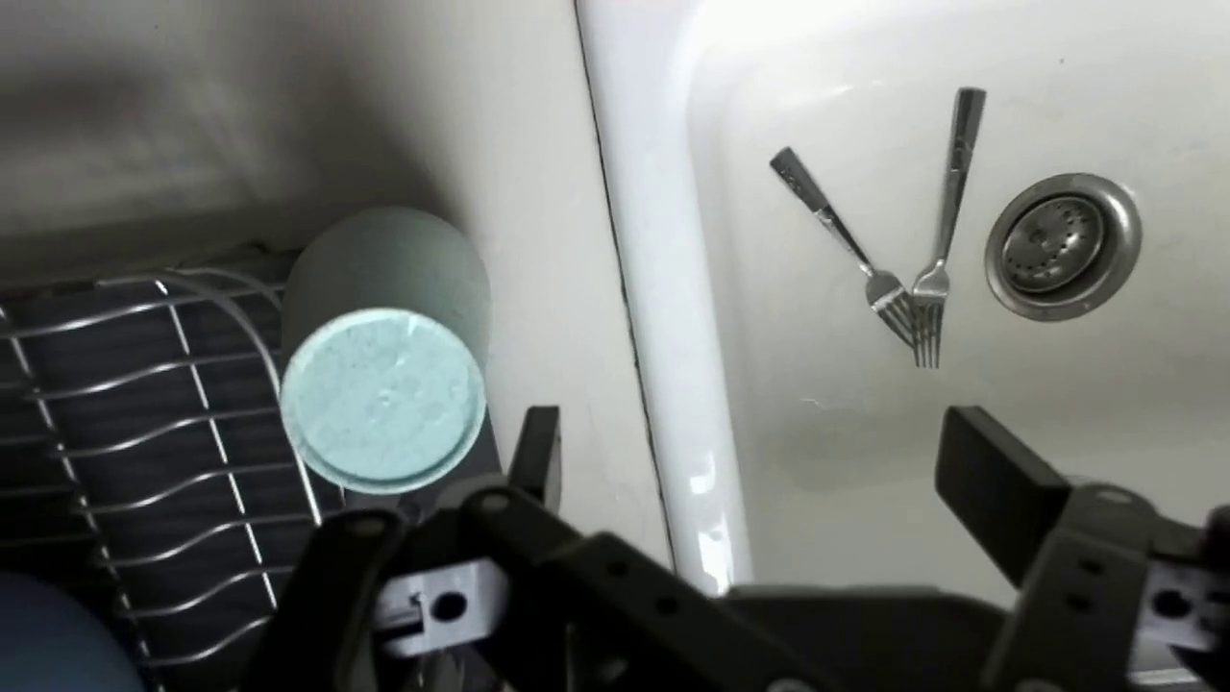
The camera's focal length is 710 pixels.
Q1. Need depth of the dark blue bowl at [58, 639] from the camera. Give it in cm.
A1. approx. 34.3 centimetres

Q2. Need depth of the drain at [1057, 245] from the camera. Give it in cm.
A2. approx. 54.9 centimetres

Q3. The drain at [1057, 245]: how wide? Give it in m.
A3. approx. 0.113 metres

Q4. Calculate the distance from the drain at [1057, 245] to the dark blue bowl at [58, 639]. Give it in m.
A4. approx. 0.684 metres

